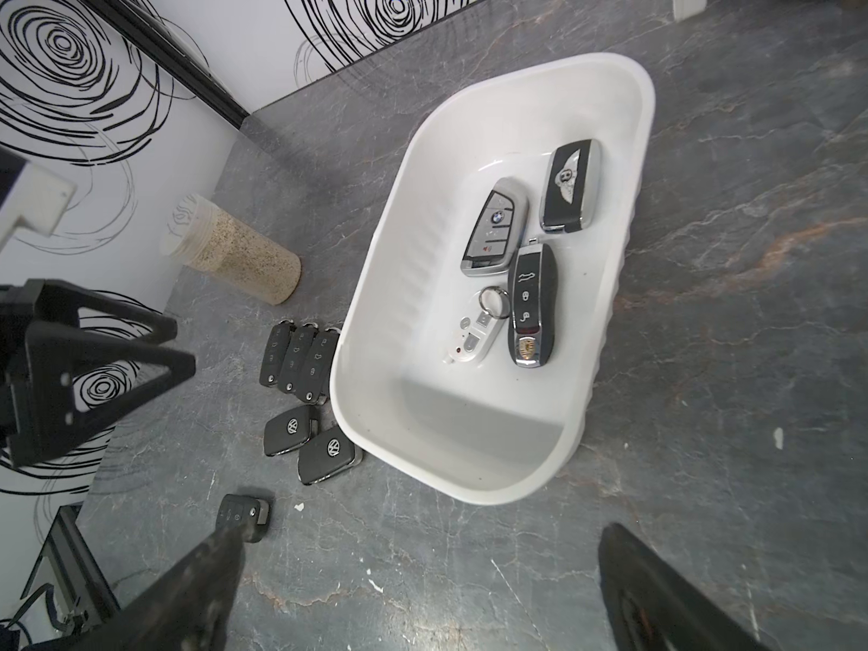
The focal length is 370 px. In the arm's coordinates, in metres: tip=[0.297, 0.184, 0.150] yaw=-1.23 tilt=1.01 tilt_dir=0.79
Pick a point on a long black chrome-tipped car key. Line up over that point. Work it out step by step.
Long black chrome-tipped car key: pixel (535, 272)
Spot straight below the gripper: (566, 512)
Gap right in the picture ≈ 0.004 m
Gap up in the picture ≈ 0.131 m
Picture right, in the arm's axes = (cos(yaw), sin(yaw)) = (cos(-1.23), sin(-1.23)) = (0.334, -0.942)
Picture up, in the arm's axes = (-sin(yaw), cos(yaw)) = (0.942, 0.334)
Move = gap right * picture right + gap up * picture up = 0.004 * (0.334, -0.942) + 0.131 * (0.942, 0.334) = (0.125, 0.040) m
Goal = tip + move = (0.297, 0.184) + (0.125, 0.040) = (0.422, 0.224) m
Length of the move = sqrt(0.125^2 + 0.040^2) = 0.131 m
Lined up before the move (within 0.02 m)? 0.131 >= 0.02, so no
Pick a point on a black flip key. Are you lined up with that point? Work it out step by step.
Black flip key: pixel (293, 428)
Spot straight below the gripper: (566, 512)
Gap right in the picture ≈ -0.223 m
Gap up in the picture ≈ 0.056 m
Picture right, in the arm's axes = (cos(yaw), sin(yaw)) = (cos(-1.23), sin(-1.23)) = (0.334, -0.942)
Picture up, in the arm's axes = (-sin(yaw), cos(yaw)) = (0.942, 0.334)
Move = gap right * picture right + gap up * picture up = -0.223 * (0.334, -0.942) + 0.056 * (0.942, 0.334) = (-0.022, 0.229) m
Goal = tip + move = (0.297, 0.184) + (-0.022, 0.229) = (0.275, 0.413) m
Length of the move = sqrt((-0.022)^2 + 0.229^2) = 0.230 m
Lined up (within 0.02 m)? 0.230 >= 0.02, so no
